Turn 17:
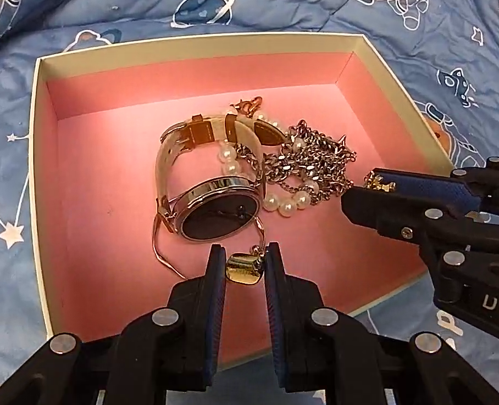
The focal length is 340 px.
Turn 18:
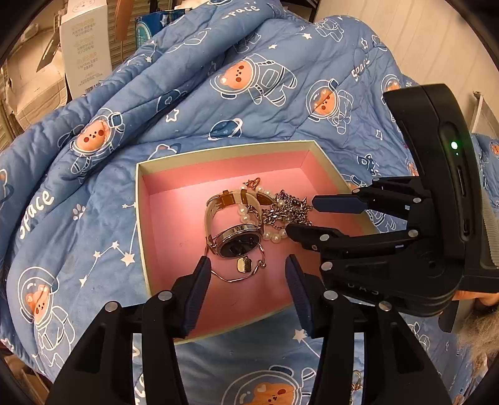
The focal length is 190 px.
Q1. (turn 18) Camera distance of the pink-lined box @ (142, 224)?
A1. 5.0 in or so.

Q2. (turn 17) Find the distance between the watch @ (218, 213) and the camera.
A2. That's 5.7 in.

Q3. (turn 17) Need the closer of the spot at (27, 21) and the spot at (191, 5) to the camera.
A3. The nearer one is the spot at (27, 21).

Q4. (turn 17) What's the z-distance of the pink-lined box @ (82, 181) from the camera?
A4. It's 6.3 in away.

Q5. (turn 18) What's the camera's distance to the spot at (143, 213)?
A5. Maybe 5.5 in.

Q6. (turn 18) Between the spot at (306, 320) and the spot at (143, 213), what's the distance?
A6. Roughly 5.4 in in a straight line.

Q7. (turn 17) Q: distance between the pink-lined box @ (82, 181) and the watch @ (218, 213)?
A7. Looks like 3.0 in.

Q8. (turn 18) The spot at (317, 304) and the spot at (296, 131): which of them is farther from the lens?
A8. It's the spot at (296, 131).

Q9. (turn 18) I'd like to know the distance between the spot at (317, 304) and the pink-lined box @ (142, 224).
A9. Looks like 5.0 in.

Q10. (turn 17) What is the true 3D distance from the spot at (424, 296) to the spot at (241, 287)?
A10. Just about 4.3 in.

